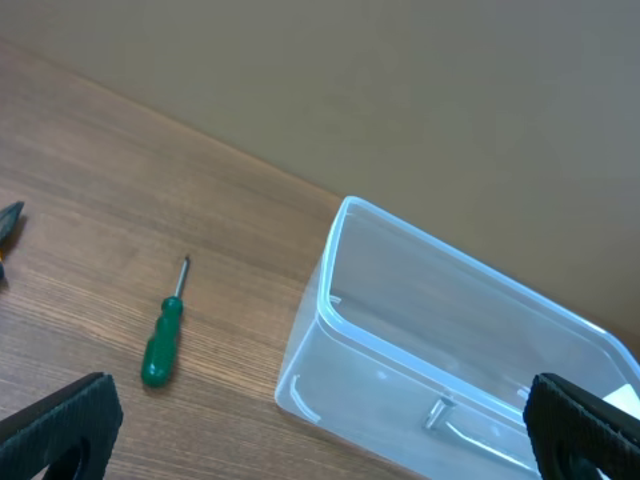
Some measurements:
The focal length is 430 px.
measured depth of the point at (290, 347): 33.6 centimetres.
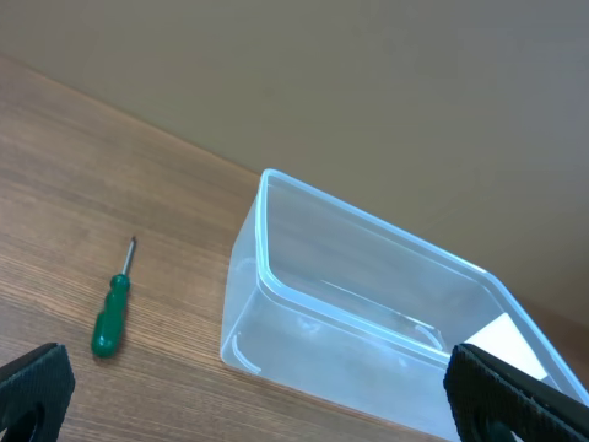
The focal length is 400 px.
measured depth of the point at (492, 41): 55.0 centimetres.
